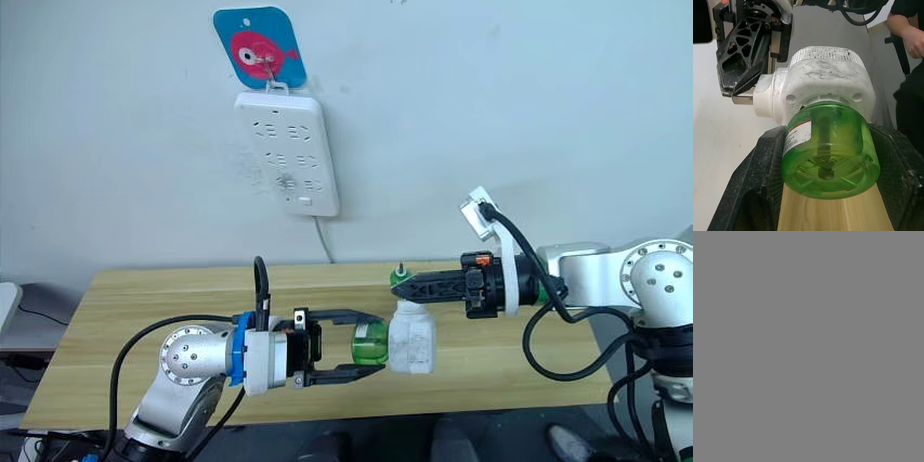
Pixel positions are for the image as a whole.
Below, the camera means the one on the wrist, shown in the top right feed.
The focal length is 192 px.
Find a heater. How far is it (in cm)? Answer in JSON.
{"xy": [821, 77], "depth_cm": 9.2}
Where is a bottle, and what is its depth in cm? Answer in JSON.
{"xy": [826, 153], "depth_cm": 6.7}
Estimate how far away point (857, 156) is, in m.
0.068
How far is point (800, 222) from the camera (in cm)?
33.4
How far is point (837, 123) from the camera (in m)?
0.074
